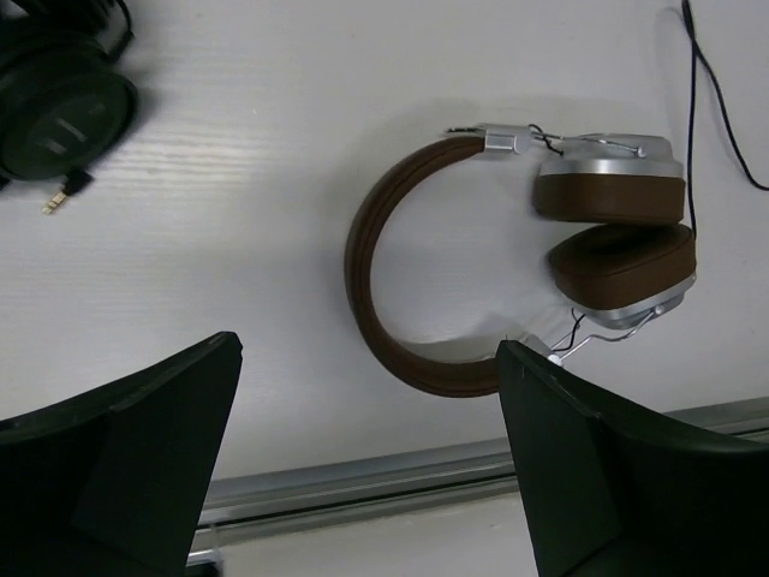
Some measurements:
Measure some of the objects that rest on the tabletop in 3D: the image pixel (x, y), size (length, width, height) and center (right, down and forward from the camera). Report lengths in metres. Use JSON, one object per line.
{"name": "brown headphones", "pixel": [635, 267], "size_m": [0.185, 0.144, 0.072], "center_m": [0.071, -0.020, 0.267]}

